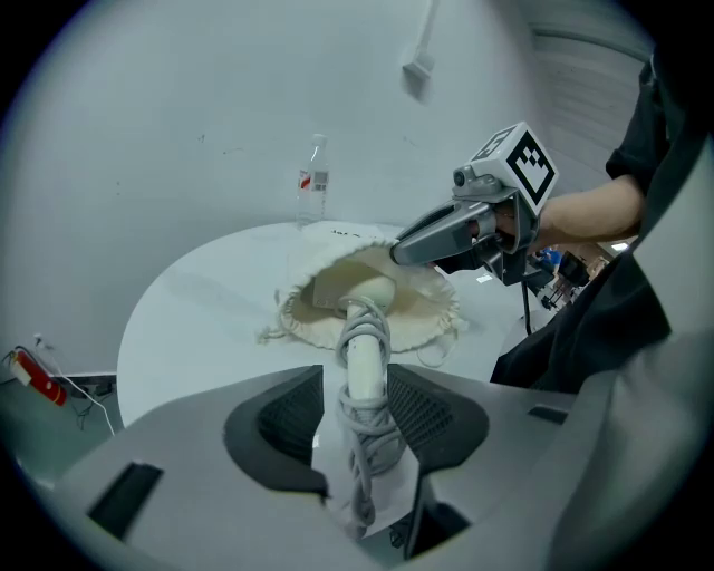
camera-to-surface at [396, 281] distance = 19.9 cm
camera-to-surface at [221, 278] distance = 22.3 cm
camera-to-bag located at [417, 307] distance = 21.6 cm
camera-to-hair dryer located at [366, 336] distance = 14.7 cm
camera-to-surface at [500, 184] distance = 12.5 cm
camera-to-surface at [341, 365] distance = 17.3 cm
